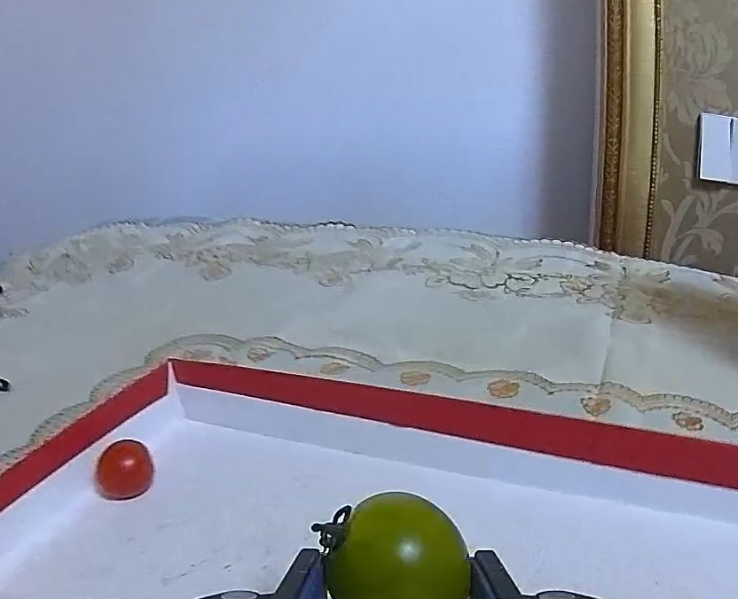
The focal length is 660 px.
- Estimate the distance from the camera to point (238, 435). (Unit: inches)
- Point (238, 435) sits about 12.9 inches away.
- Point (642, 410) or point (531, 218), farther from camera?
- It would be point (531, 218).
- Measure point (93, 116) to point (6, 503), straight line. (Unit: inches)
- Straight line: 38.7 inches.
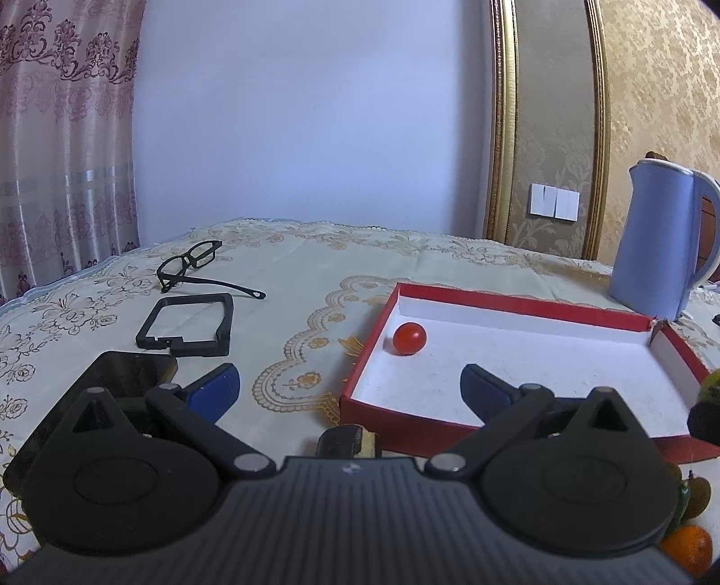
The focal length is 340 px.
- Estimate the distance from the camera to point (408, 139). (Unit: inches)
- Point (408, 139) sits about 36.1 inches away.
- Point (185, 422) or point (177, 111), farther from camera?
- It would be point (177, 111).
- Measure point (269, 401) to point (572, 430), straight line. (Unit: inches)
- Straight line: 7.5 inches.
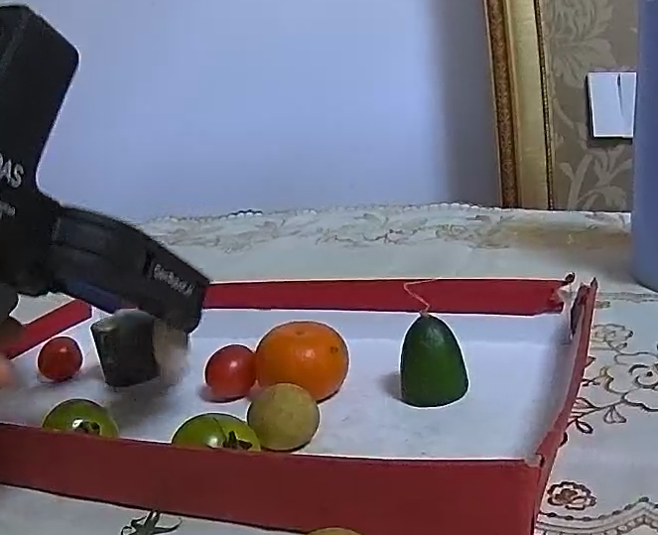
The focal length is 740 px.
- Estimate the distance from the camera to point (351, 321). (Unit: inches)
- Point (351, 321) sits about 16.6 inches away.
- Point (387, 413) or point (341, 20), farther from camera?
- It would be point (341, 20).
- Measure point (351, 321) to point (68, 390), straight line. (Unit: inches)
- Straight line: 6.6 inches.
